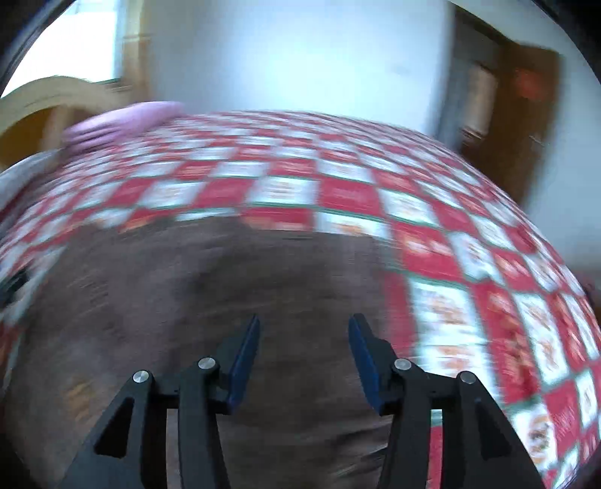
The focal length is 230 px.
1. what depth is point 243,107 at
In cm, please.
Point 243,107 appears at a camera distance of 160.4 centimeters.
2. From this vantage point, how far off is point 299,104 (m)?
The z-distance from the camera to point 299,104 is 1.623 meters.
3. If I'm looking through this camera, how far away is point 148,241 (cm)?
The distance between the lens and point 148,241 is 21.8 centimeters.
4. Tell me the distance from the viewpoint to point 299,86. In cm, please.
From the viewpoint of this photo, point 299,86 is 151.3 centimeters away.
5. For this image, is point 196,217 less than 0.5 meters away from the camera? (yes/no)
yes
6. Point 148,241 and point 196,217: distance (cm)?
The real-world distance between point 148,241 and point 196,217 is approximately 7.1 centimeters.
